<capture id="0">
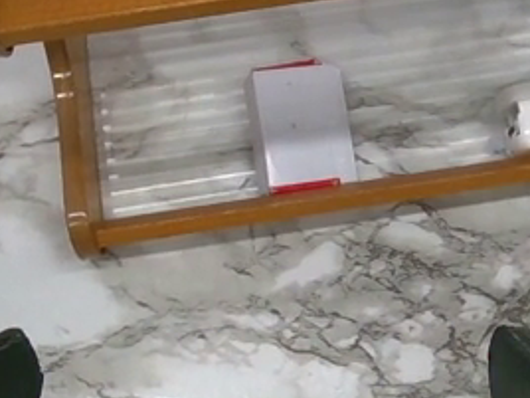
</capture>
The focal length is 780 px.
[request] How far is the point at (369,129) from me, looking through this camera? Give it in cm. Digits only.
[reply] 44.0
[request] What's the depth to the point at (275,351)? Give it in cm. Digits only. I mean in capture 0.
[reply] 40.0
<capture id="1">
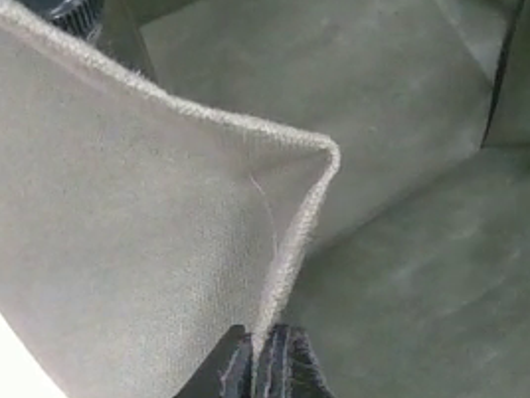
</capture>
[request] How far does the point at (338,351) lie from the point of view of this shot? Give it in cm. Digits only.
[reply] 30.6
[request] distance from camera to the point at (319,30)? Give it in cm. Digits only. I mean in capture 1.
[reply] 41.4
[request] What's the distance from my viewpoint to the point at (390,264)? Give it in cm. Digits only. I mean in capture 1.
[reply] 33.9
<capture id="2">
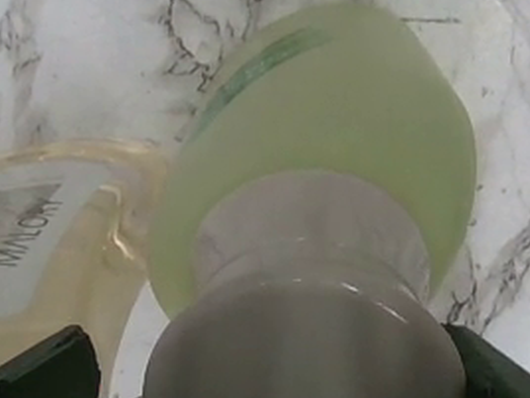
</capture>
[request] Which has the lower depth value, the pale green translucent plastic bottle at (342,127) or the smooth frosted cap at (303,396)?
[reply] smooth frosted cap
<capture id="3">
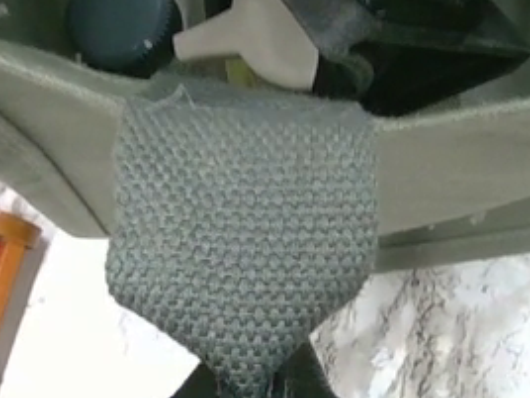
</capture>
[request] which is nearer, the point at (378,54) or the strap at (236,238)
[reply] strap at (236,238)
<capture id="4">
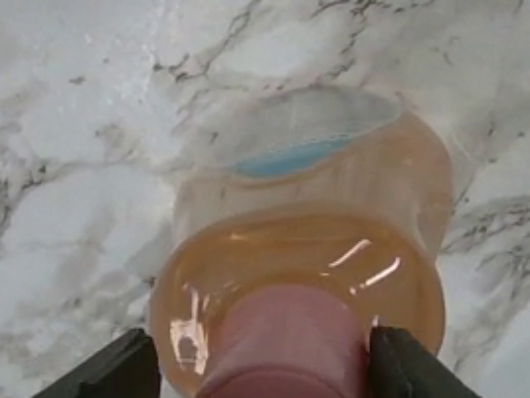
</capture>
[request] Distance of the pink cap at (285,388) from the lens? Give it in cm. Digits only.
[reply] 12.1
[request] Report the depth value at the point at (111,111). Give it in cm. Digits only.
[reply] 32.1
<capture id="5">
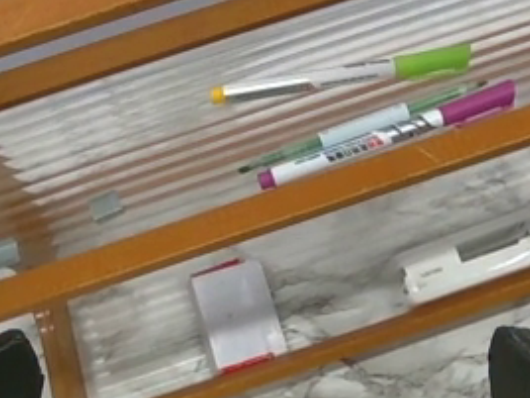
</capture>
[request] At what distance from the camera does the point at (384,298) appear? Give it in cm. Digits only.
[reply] 52.9
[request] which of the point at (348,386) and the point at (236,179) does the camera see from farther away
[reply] point at (348,386)
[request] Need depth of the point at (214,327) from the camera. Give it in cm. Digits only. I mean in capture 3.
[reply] 10.3
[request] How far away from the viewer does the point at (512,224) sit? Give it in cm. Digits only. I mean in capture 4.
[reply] 31.7
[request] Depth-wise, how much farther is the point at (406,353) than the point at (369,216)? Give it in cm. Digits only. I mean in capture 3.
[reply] 27.9
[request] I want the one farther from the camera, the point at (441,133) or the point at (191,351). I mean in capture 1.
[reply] point at (441,133)
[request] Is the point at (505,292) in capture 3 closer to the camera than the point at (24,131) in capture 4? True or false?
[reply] False
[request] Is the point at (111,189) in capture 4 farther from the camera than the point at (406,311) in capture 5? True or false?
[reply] False
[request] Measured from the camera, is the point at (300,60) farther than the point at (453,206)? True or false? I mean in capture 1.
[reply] True
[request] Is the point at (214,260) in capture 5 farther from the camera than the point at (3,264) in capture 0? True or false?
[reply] True
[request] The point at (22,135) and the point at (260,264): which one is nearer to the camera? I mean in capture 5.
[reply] point at (22,135)
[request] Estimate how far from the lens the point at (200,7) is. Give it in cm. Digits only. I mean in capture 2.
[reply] 27.1
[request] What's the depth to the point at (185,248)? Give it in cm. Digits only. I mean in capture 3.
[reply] 10.2
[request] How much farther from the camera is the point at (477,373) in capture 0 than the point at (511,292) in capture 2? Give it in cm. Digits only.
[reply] 8.5
